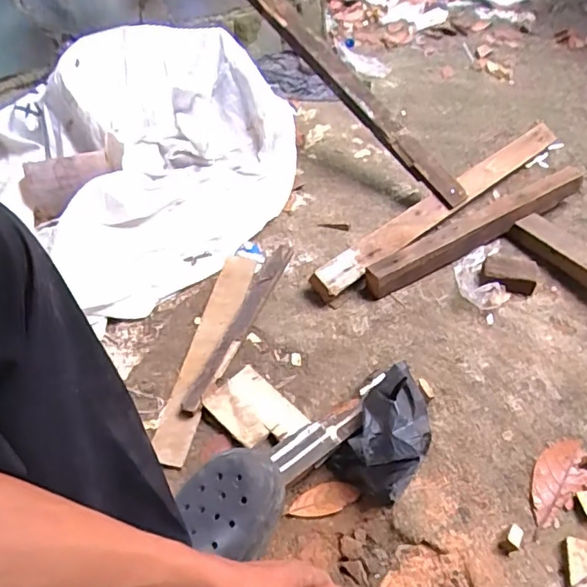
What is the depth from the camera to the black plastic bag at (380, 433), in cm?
76.7
